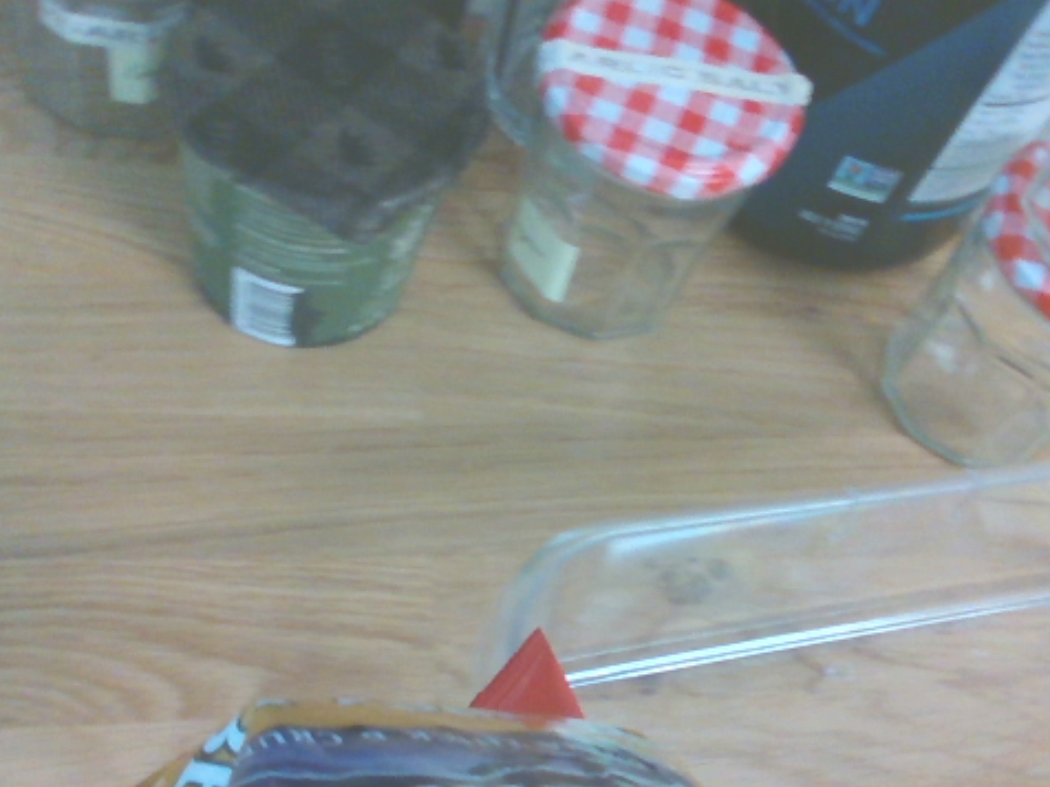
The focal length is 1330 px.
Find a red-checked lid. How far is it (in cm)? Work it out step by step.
Position in the image: (665, 82)
Endpoints: (547, 26), (790, 147)
Span in the image = √((790 - 547)² + (147 - 26)²) = 271 px
Physical span ≈ 8.2 cm
Distance = focal length × physical span / span in the image = 1330 × 8.2 / 271 = 40.2 cm
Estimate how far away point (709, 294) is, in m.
0.504
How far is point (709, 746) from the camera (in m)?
0.414
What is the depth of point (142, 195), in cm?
46.1
